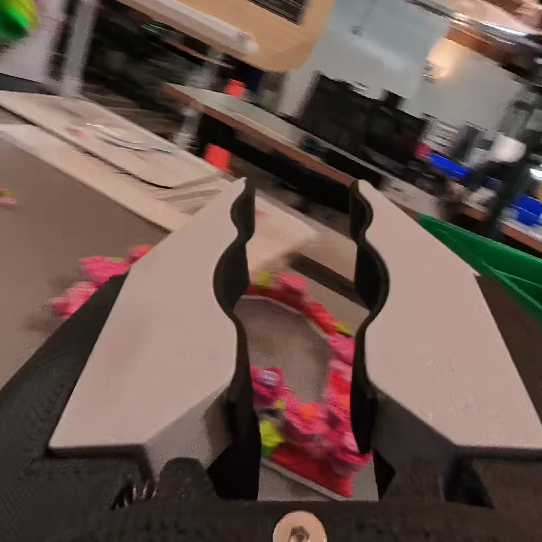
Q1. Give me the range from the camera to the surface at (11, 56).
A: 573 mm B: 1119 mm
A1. A

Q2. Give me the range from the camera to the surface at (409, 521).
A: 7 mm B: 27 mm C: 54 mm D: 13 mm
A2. C

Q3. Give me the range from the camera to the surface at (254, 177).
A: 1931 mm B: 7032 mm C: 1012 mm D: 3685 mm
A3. D

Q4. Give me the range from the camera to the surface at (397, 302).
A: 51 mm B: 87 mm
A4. B

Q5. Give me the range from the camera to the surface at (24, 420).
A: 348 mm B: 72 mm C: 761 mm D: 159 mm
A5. B

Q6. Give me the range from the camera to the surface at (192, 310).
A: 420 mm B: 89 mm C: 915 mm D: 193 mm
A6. B

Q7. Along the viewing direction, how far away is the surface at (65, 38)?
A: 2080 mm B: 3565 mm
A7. B

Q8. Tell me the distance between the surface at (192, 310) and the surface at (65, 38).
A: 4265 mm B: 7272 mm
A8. A

